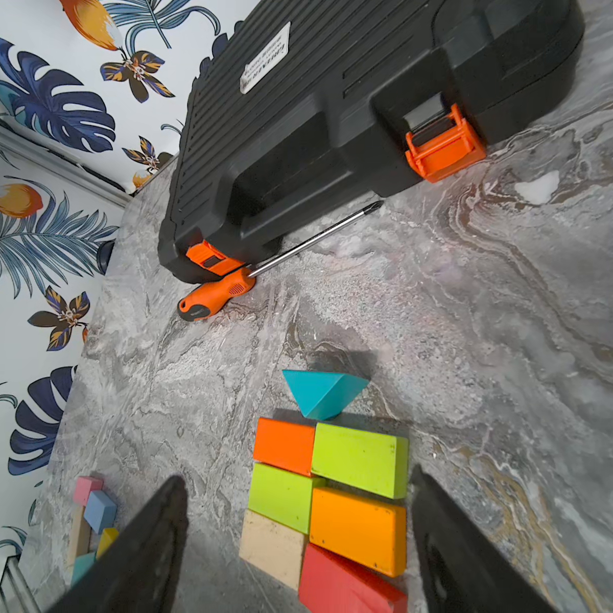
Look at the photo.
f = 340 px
Determine how far the end effector tips are from the lime green rectangular block @ (358, 458).
Distance is 12.2 centimetres.

What left-right and up-down translation of the end effector aligns it with the wood block @ (355, 526), leaving depth alone?
Roughly 3.0 centimetres to the right and 10.8 centimetres down.

Would the gripper still be short of the wood block @ (355, 526) after advancing 3 centimetres in the direction it points?
yes

Side of the teal triangle with respect to the end effector: left or right?
Right!

In the approach direction, what's the distance between the fingertips and the teal triangle?
Roughly 10.9 centimetres ahead of the tips.

